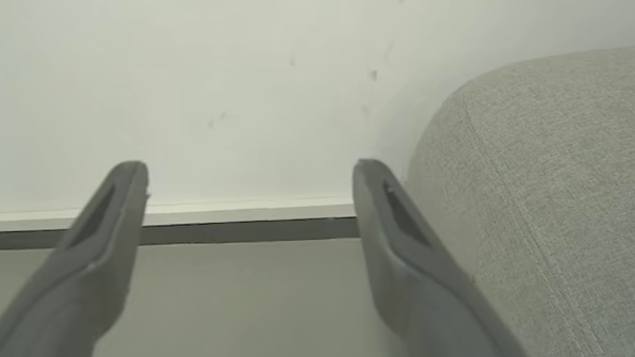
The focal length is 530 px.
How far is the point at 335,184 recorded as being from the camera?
0.675 metres

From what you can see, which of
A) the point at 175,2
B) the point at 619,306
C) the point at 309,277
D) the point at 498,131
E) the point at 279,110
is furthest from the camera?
the point at 309,277

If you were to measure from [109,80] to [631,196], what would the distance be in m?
0.505

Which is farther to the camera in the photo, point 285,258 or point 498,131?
point 285,258

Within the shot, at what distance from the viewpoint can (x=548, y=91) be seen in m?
0.385

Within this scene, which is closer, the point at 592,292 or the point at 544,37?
the point at 592,292

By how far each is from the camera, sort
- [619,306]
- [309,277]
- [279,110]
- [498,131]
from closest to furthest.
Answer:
[619,306]
[498,131]
[279,110]
[309,277]

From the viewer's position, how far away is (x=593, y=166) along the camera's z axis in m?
0.319

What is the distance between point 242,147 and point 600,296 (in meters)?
0.441

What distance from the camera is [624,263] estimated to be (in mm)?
272

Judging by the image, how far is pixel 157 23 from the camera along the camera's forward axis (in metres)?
0.530

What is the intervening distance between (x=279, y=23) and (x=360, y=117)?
0.486 feet

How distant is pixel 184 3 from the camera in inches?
20.37

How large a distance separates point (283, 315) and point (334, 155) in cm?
20.1

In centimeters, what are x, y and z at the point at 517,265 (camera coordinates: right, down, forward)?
(11.0, 4.8, 31.0)

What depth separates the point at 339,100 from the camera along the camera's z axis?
597 mm

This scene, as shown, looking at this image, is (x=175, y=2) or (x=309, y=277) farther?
(x=309, y=277)

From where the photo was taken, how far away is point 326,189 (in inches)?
26.74

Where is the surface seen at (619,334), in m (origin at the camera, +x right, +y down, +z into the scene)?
(0.134, 0.069, 0.253)

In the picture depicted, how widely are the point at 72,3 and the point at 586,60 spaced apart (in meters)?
0.483

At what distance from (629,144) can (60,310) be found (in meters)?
0.335

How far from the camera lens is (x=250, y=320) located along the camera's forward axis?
0.643 metres

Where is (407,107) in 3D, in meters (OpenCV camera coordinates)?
(0.101, -0.082, 0.604)
